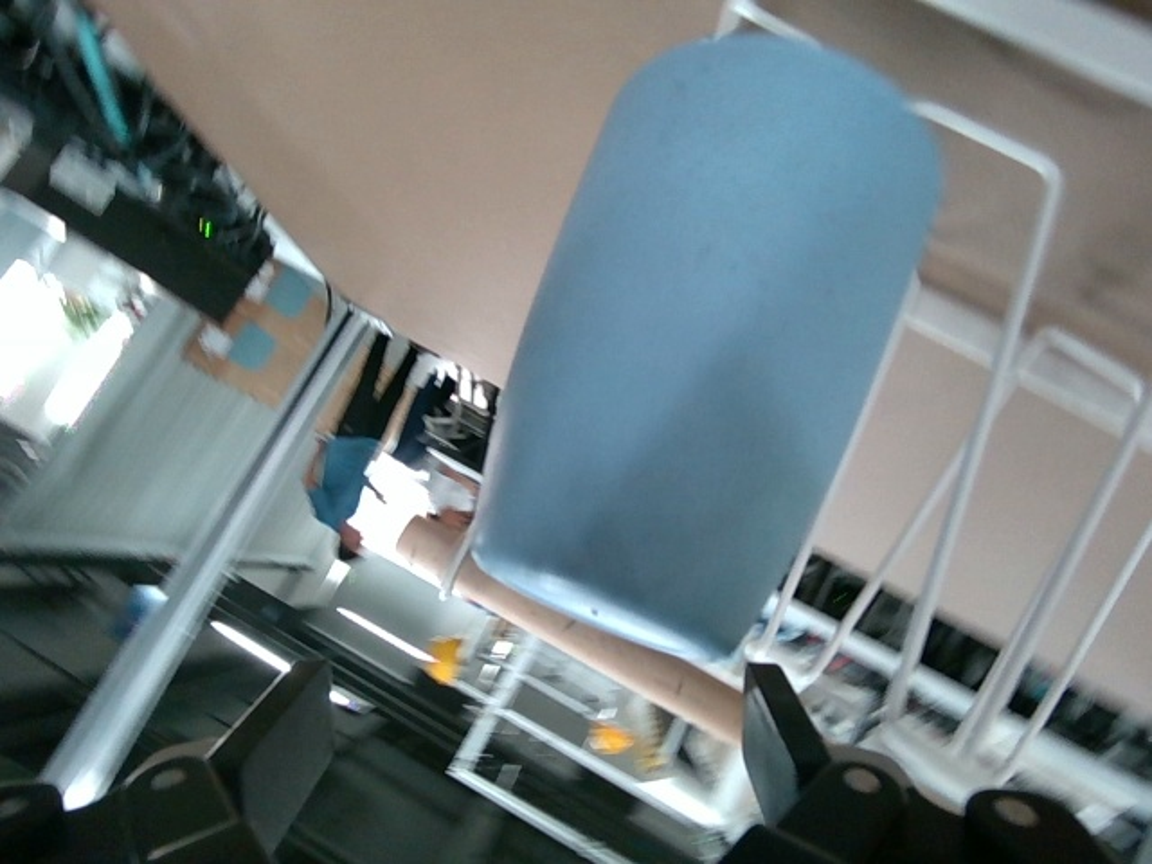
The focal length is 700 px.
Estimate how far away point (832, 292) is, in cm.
12.4
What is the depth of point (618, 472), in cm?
12.0
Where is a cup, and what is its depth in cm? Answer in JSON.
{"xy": [702, 342], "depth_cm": 11.9}
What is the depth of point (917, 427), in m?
0.390
